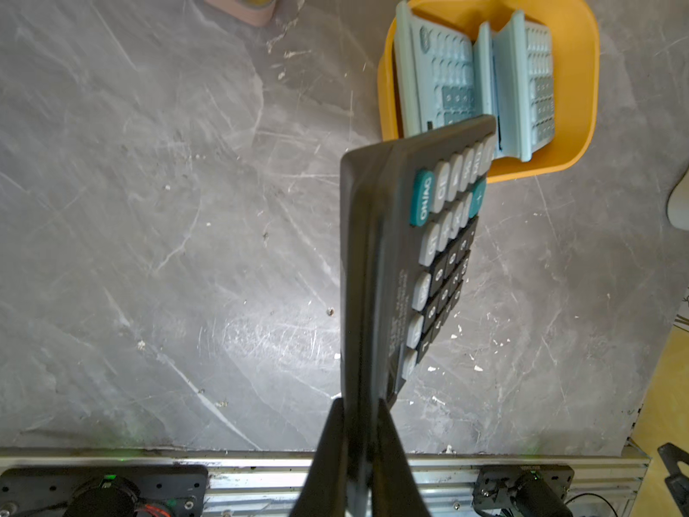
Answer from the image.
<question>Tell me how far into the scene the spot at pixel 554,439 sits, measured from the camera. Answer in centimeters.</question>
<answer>50.8 centimeters</answer>
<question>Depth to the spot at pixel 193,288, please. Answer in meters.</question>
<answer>0.324 meters</answer>
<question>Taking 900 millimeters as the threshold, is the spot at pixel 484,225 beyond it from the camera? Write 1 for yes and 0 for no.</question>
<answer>0</answer>
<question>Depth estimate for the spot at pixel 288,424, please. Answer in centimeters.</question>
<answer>38.4 centimeters</answer>
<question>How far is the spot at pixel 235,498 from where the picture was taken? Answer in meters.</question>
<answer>0.388 meters</answer>
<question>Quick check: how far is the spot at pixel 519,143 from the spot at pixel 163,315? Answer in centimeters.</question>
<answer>40.6 centimeters</answer>
